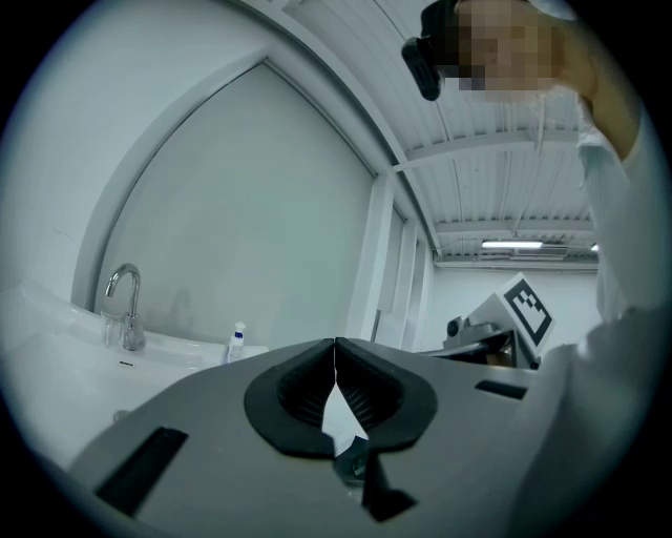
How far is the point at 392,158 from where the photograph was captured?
1579 mm

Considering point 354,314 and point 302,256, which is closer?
point 302,256

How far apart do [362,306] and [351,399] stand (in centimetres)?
124.6

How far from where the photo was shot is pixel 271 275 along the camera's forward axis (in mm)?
802

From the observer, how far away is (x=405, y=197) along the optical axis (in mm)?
1940

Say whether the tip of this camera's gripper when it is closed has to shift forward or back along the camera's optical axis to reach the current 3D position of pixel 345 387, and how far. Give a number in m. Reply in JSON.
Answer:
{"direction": "back", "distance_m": 0.020}

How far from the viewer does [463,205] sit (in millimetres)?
2039

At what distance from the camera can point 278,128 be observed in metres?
0.760

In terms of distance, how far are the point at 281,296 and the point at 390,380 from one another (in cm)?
85.9

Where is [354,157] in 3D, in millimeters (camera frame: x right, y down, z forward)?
(187, -1075, 1356)

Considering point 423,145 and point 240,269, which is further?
point 423,145

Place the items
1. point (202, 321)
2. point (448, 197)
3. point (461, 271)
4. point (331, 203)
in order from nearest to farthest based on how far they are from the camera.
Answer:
point (202, 321) < point (331, 203) < point (448, 197) < point (461, 271)

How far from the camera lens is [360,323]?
4.112 feet

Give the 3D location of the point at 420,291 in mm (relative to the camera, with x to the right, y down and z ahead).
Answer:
(1567, 449, 2683)

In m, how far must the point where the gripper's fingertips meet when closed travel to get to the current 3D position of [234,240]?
0.740

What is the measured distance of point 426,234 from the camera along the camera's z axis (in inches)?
111.96

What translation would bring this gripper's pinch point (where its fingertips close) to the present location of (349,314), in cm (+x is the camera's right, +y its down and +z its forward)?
(11.2, 35.5, 121.2)

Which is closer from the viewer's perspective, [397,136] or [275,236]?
[275,236]

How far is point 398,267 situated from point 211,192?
7.333ft

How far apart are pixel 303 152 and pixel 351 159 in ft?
1.928

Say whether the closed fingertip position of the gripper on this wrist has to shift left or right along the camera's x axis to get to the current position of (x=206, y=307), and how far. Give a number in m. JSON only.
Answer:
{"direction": "left", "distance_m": 0.561}

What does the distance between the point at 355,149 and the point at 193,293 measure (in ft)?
5.554

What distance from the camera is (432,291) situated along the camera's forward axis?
11.805 ft

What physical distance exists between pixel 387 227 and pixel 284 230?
3.562ft

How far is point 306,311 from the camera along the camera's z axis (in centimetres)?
98.1

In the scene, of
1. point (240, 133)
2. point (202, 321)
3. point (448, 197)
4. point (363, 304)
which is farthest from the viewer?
point (448, 197)

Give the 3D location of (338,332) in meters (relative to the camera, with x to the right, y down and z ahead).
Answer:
(0.028, 0.532, 1.229)
